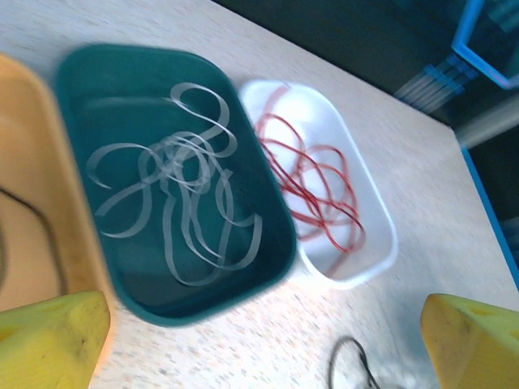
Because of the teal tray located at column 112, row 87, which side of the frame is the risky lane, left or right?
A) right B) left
B)

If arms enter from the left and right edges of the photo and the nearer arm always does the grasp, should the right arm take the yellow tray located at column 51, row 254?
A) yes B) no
B)

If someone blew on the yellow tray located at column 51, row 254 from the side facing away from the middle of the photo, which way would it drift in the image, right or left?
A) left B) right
B)

